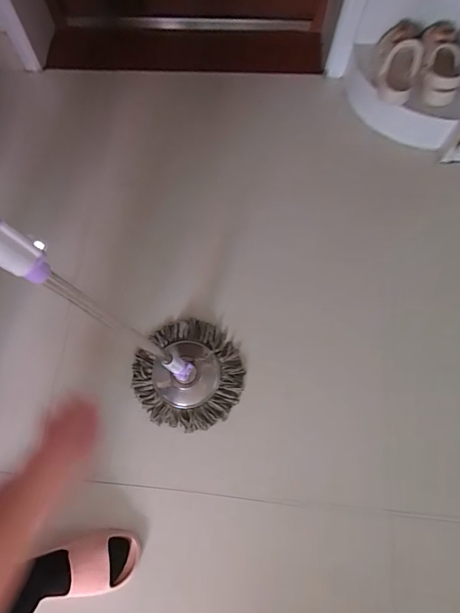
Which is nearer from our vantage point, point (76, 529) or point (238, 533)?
point (76, 529)

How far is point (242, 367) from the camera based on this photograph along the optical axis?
0.938 metres

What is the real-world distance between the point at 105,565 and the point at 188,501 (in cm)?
21.7

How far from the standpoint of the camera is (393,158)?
51.98 inches

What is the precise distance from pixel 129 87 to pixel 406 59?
83.9cm

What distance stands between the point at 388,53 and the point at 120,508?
1.362m

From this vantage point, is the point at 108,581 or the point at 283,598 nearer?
the point at 108,581

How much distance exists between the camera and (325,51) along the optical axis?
1.372 metres

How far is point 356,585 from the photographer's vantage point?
1171mm

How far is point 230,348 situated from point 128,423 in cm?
31.0

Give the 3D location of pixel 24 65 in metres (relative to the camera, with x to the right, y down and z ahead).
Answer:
(-0.671, -0.776, 1.282)

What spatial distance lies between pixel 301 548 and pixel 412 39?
4.954ft

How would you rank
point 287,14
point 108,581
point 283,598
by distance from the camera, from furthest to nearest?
point 287,14
point 283,598
point 108,581

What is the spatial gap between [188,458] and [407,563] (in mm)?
889

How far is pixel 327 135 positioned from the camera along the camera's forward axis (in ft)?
4.519

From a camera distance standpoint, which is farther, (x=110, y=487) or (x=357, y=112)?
(x=357, y=112)

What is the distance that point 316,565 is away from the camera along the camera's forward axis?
120.8 centimetres

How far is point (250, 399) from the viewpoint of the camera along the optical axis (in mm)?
952

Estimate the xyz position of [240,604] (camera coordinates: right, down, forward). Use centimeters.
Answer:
(3.2, 95.8, 117.4)

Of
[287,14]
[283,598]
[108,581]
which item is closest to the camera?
[108,581]

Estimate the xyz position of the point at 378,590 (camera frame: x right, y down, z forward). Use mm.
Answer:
(464, 894, 1182)

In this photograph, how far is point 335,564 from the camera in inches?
47.54

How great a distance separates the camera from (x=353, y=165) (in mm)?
1417
